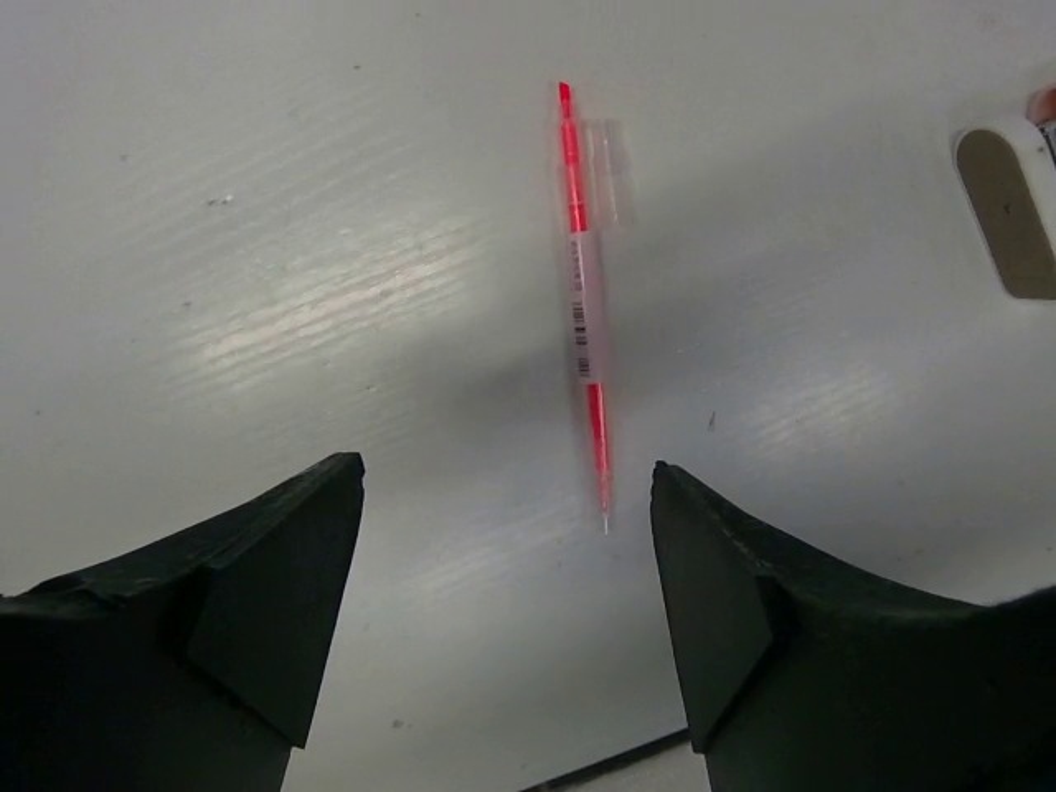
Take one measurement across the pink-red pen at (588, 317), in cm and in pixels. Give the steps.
True size ≈ 14.3 cm
Edges: (571, 92), (605, 528)
Size in the image = √((605 − 571)² + (528 − 92)²) = 437 px
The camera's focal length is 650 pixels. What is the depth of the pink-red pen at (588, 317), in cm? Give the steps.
Depth = focal length × true size ÷ size in the image = 650 × 14.3 ÷ 437 = 21.3 cm
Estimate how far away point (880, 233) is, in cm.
21.0
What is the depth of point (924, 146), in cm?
20.5
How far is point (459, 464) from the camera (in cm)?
22.1
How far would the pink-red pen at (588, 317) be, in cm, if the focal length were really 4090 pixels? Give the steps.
Depth = focal length × true size ÷ size in the image = 4090 × 14.3 ÷ 437 = 133.8 cm
